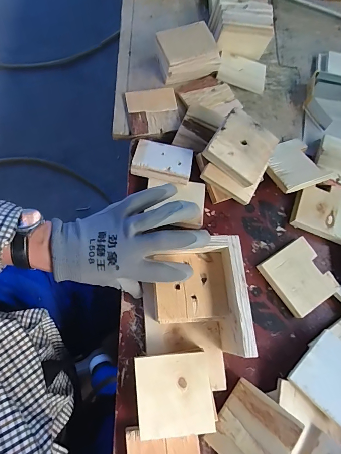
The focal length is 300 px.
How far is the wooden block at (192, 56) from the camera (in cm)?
52.9
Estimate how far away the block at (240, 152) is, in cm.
45.5
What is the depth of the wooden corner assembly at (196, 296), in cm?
39.0
